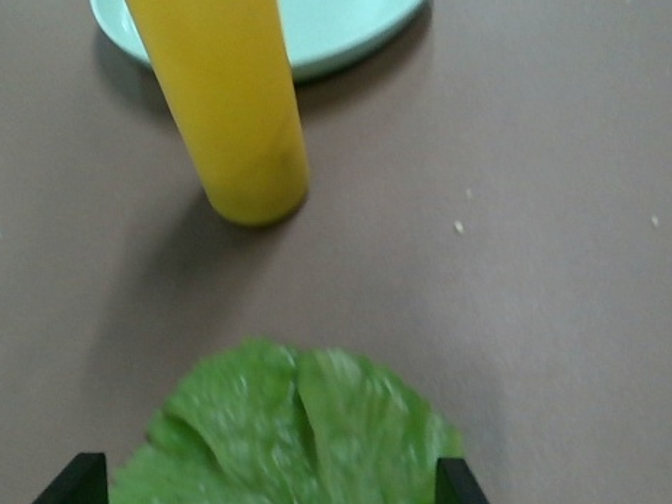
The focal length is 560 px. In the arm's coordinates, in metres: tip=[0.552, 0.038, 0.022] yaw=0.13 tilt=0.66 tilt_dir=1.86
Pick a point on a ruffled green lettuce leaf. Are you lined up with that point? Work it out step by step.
Ruffled green lettuce leaf: pixel (281, 494)
Spot straight below the gripper: (283, 475)
Offset right in the picture ≈ -0.001 m
Offset up in the picture ≈ -0.006 m
Picture right, in the arm's axes = (cos(yaw), sin(yaw)) = (cos(0.13), sin(0.13)) = (0.992, 0.130)
Picture up, in the arm's axes = (-sin(yaw), cos(yaw)) = (-0.130, 0.992)
Move = offset right × picture right + offset up × picture up = -0.001 × (0.992, 0.130) + (-0.006) × (-0.130, 0.992) = (0.000, -0.006) m
Target = tip + move = (0.552, 0.038) + (0.000, -0.006) = (0.552, 0.032) m
Length of the move = √(0.000² + (-0.006)²) = 0.006 m
Lined up (within 0.02 m)? 0.006 < 0.02, so yes
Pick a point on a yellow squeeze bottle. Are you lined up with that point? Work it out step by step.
Yellow squeeze bottle: pixel (216, 60)
Spot straight below the gripper: (283, 475)
Offset right in the picture ≈ -0.009 m
Offset up in the picture ≈ 0.109 m
Picture right, in the arm's axes = (cos(yaw), sin(yaw)) = (cos(0.13), sin(0.13)) = (0.992, 0.130)
Picture up, in the arm's axes = (-sin(yaw), cos(yaw)) = (-0.130, 0.992)
Move = offset right × picture right + offset up × picture up = -0.009 × (0.992, 0.130) + 0.109 × (-0.130, 0.992) = (-0.023, 0.107) m
Target = tip + move = (0.552, 0.038) + (-0.023, 0.107) = (0.529, 0.145) m
Length of the move = √((-0.023)² + 0.107²) = 0.109 m
Lined up (within 0.02 m)? 0.109 ≥ 0.02, so no
